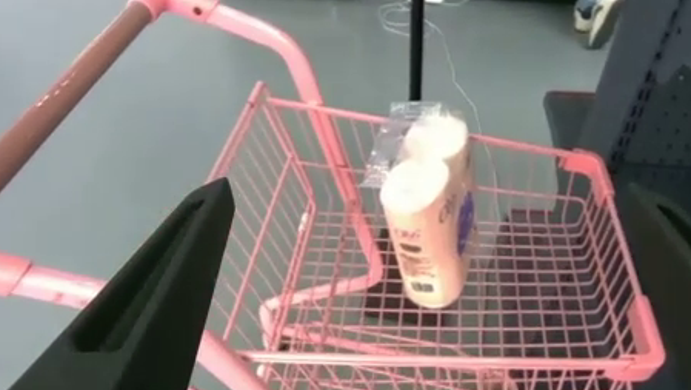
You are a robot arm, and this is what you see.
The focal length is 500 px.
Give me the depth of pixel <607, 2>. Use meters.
About 1.891 m.

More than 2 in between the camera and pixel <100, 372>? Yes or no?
yes

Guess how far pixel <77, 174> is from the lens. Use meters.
Pixel <77, 174> sits about 1.797 m away.

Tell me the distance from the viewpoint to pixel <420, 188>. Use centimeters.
Somewhere near 52.6 cm.

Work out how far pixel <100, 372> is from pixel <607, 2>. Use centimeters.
Straight line: 222.2 cm.

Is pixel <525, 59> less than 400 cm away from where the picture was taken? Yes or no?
yes

